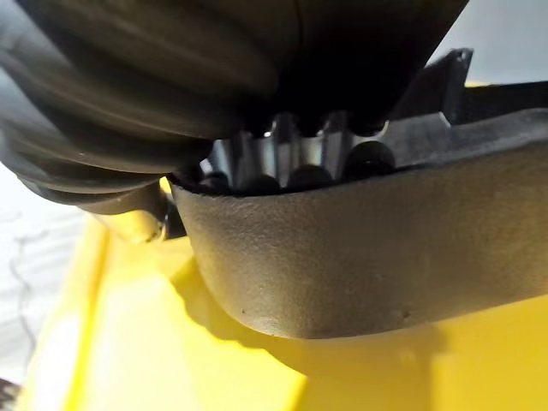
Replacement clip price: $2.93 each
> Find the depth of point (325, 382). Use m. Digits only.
0.087
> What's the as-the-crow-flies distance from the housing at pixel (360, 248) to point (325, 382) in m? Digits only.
0.059
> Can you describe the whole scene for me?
A dark, rounded part with a smooth curved wall fills much of the view, with shiny scalloped ridges visible just inside its rim. A black piece with rounded ribs comes in from the upper left. Below them is a bright yellow surface with shadows on it, and a pale area shows at the left edge.
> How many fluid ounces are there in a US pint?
16 US fluid ounces
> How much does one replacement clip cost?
One replacement clip costs $2.93.
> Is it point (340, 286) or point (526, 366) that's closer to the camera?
point (340, 286)
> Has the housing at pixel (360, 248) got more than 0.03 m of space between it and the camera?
Yes
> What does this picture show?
It shows a close-up of a dark, curved plastic-looking part with a row of shiny metallic ridges inside it, next to a black ribbed piece and above a bright yellow surface.
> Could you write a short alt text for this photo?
Close-up of dark moulded parts with shiny metallic ridges over a yellow surface.
